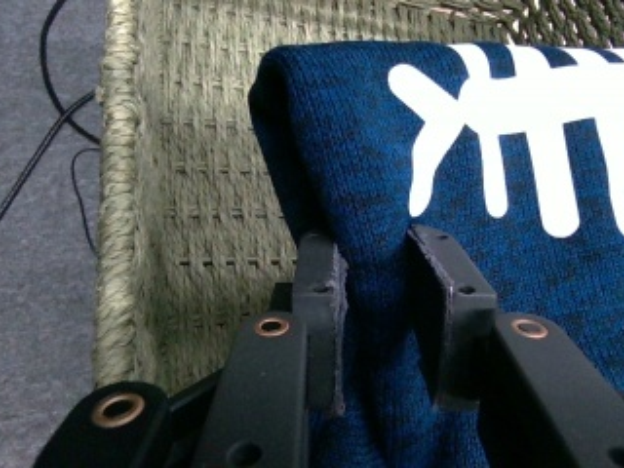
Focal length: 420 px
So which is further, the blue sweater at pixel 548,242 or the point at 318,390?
the blue sweater at pixel 548,242
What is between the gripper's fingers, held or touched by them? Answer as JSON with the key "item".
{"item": "blue knit fabric"}
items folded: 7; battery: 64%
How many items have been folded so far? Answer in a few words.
7 items
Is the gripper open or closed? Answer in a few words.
Partly open
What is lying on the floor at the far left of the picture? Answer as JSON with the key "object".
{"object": "black cable"}
